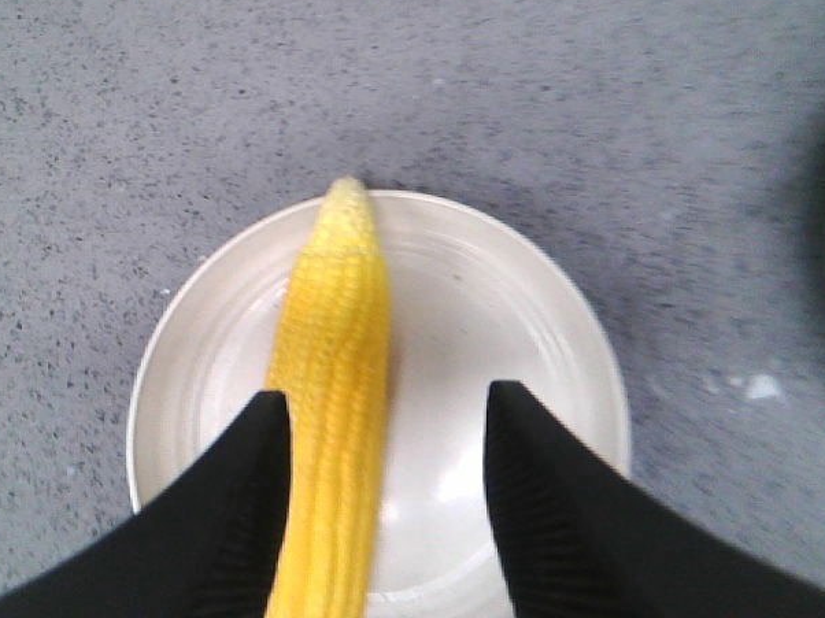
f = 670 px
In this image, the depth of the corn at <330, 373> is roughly 240 mm.
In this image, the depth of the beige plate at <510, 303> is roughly 279 mm.
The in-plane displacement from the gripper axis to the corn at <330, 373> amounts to 19 mm left and 51 mm down.
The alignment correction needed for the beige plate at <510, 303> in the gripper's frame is 53 mm right and 44 mm down.
